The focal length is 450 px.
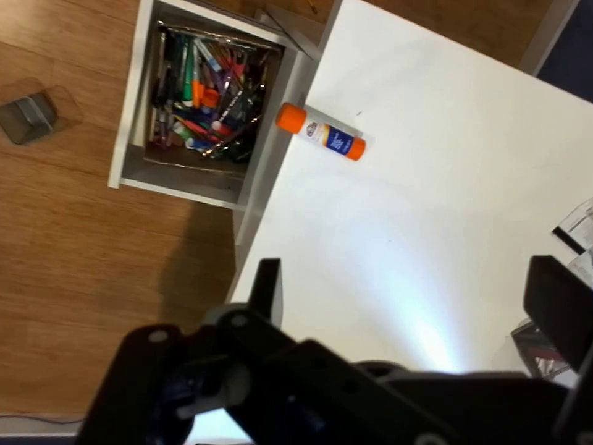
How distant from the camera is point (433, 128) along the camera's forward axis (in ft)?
1.76

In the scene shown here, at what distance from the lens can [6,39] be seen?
1084mm

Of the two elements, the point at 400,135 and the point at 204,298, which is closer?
the point at 400,135

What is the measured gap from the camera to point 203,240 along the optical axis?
1442 millimetres

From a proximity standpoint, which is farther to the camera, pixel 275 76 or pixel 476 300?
pixel 275 76

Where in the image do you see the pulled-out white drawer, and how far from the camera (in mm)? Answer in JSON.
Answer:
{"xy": [132, 92], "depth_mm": 742}

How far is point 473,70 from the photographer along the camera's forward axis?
505 millimetres

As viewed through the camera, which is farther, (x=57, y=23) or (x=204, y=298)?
(x=204, y=298)

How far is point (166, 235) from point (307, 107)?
1010 mm

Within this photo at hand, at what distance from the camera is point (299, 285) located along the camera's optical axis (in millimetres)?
627

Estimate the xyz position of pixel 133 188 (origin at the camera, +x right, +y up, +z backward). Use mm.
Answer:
(-464, 96, -1315)

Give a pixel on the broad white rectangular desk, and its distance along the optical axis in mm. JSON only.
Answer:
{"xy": [462, 154], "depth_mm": 558}

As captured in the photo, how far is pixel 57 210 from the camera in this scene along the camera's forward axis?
1311mm

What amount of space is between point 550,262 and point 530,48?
4.448ft

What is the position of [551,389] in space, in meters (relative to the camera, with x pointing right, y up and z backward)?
(0.052, -0.034, -0.090)

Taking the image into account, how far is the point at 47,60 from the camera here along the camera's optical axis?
1.12 meters

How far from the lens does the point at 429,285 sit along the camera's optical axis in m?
0.66

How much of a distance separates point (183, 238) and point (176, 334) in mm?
1355

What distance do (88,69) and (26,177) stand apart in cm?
34.8
